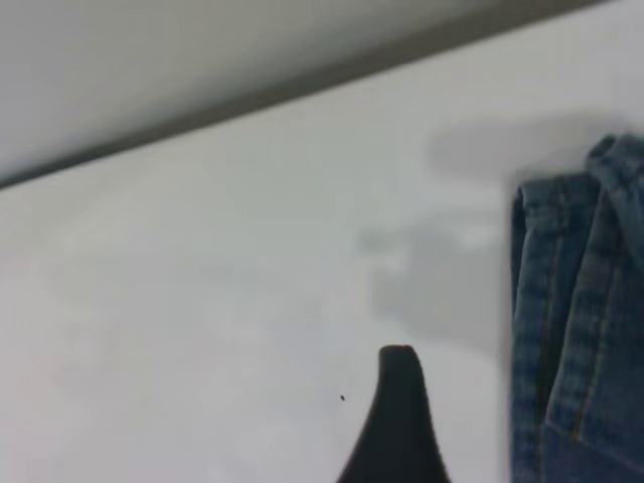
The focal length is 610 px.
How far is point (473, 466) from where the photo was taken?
11.55 inches

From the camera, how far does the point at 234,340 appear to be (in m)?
0.33

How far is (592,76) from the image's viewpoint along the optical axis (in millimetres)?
296

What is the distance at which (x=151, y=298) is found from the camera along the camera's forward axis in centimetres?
33.8

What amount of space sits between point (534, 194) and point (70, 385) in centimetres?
27.7

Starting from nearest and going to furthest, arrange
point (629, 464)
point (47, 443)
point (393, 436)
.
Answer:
point (393, 436) → point (629, 464) → point (47, 443)

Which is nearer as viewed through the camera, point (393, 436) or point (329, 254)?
point (393, 436)

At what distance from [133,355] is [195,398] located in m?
0.04

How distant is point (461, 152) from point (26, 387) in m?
0.28

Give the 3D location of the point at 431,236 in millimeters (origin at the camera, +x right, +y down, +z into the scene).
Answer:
(51, -6, 307)

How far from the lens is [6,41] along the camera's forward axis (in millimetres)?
324

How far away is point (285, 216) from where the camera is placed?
12.84 inches

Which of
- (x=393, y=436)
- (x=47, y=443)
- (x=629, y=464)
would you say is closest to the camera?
(x=393, y=436)

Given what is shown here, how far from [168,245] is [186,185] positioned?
3.4 centimetres

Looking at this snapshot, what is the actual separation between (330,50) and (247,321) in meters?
0.16

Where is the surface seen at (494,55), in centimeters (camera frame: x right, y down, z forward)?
(8.2, -9.6, 30.8)

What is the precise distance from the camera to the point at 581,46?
29.9 cm

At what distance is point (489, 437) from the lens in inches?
11.52

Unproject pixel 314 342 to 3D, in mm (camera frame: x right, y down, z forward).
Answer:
(-7, 48, 316)

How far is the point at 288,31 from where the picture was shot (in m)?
0.34

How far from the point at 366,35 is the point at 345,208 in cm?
10.6

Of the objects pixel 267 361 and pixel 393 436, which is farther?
pixel 267 361

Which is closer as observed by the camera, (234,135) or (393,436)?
(393,436)
